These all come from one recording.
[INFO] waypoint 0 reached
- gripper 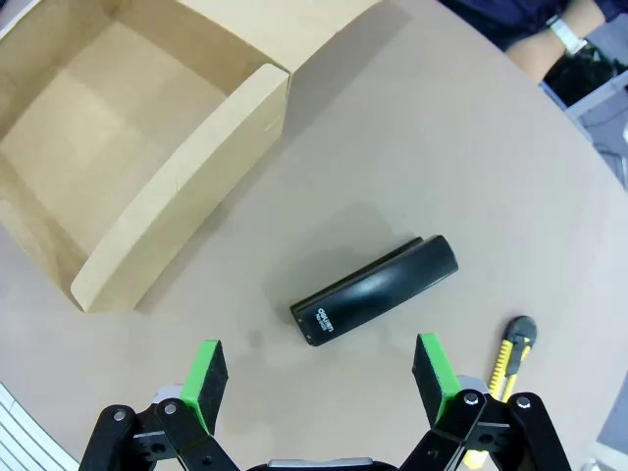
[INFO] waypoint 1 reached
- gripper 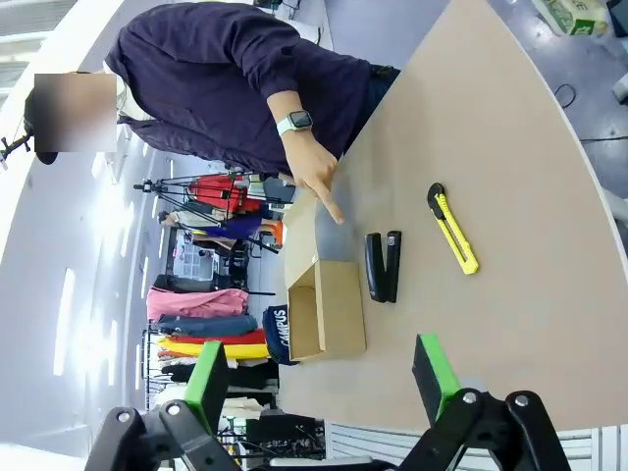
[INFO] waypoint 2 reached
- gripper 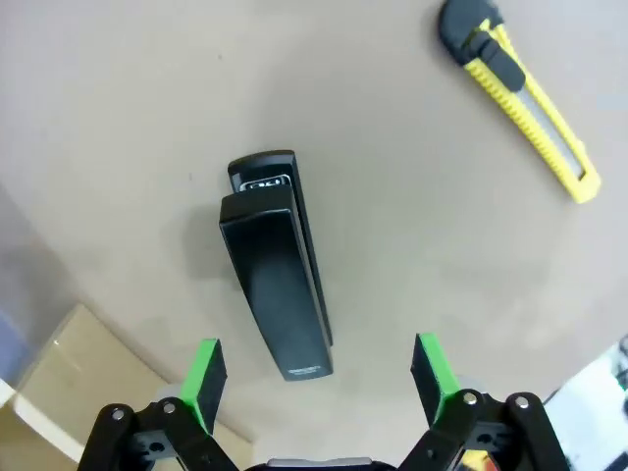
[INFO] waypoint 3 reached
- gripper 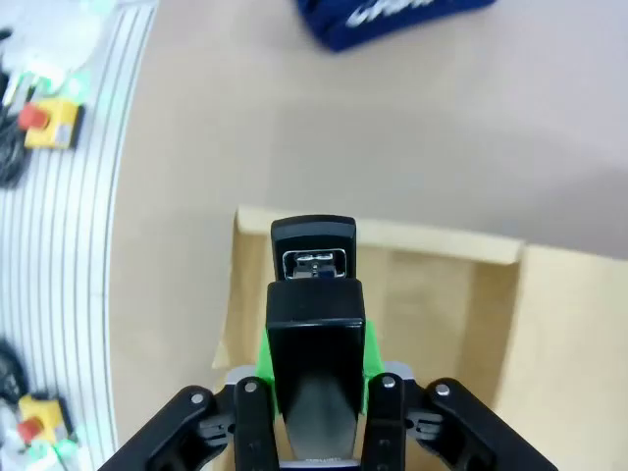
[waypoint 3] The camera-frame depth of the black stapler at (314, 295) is 10cm.
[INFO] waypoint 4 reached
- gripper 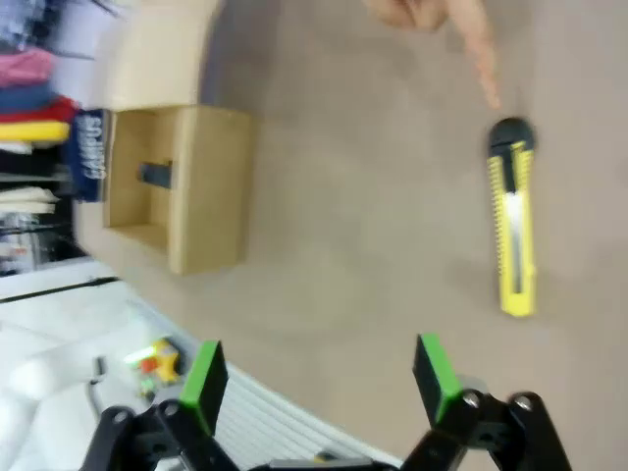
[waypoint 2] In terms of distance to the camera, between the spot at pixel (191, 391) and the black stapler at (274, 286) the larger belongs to the black stapler at (274, 286).
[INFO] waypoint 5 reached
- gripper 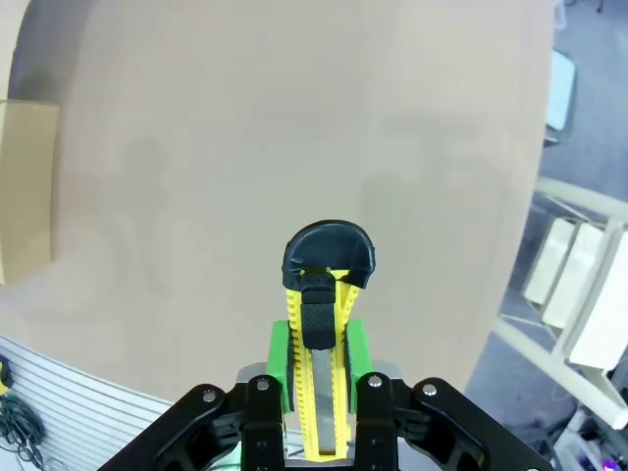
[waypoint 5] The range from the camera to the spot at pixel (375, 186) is 31cm.
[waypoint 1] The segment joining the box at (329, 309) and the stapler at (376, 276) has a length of 13cm.
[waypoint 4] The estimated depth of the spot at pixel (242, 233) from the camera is 42cm.
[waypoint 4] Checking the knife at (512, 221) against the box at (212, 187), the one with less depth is the knife.
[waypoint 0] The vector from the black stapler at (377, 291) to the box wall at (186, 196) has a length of 13cm.
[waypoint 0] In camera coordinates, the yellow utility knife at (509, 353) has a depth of 27cm.
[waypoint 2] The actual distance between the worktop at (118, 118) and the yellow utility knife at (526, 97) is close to 21cm.
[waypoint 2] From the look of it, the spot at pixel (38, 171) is 16cm from the camera.
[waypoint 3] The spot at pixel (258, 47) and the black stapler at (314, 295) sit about 28cm from each other.
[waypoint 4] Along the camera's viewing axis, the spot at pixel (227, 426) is 74cm out.
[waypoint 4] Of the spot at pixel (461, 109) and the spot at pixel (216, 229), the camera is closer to the spot at pixel (461, 109).
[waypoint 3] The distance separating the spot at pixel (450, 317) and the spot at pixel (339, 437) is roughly 20cm.
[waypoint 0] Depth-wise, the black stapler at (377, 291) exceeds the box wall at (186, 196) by 3cm.
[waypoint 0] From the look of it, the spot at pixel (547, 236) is 30cm from the camera.
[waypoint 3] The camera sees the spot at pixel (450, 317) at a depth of 28cm.
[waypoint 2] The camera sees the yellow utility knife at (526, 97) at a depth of 15cm.
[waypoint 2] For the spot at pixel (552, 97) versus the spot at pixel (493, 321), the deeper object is the spot at pixel (493, 321).
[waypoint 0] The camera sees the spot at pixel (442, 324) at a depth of 27cm.
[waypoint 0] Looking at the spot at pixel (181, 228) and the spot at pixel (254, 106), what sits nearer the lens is the spot at pixel (254, 106).
